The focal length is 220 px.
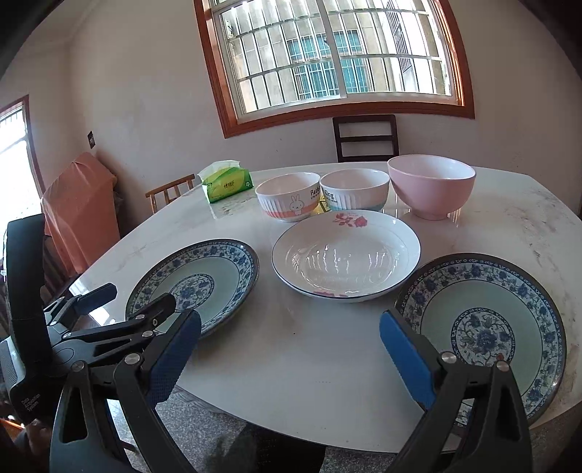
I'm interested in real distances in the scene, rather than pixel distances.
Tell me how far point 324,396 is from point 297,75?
1.57 meters

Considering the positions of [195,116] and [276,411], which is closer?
[276,411]

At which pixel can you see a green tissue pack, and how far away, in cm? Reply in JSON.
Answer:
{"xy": [226, 181], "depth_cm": 57.7}

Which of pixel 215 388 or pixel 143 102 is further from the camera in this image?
pixel 143 102

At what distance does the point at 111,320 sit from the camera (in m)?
0.25

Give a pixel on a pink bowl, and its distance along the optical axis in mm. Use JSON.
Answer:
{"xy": [430, 185], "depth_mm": 244}

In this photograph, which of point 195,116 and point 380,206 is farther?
point 195,116

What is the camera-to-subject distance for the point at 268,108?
1272 millimetres

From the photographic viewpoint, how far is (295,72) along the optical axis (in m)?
1.12

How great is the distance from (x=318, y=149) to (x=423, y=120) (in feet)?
2.07

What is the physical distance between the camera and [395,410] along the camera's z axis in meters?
0.12

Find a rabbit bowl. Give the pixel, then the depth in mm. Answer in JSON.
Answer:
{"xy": [288, 200], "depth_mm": 339}

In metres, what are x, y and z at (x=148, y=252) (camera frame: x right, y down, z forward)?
(-0.311, 0.010, 0.422)

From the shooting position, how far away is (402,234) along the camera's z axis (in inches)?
9.84

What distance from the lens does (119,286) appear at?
1.079 feet

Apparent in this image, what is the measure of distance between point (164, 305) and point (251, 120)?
132.5 centimetres

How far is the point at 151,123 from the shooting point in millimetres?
1347

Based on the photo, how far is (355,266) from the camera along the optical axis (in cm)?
25.8

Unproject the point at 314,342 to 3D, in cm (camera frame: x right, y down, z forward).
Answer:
(2.2, 8.5, 18.6)

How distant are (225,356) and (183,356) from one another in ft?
0.38
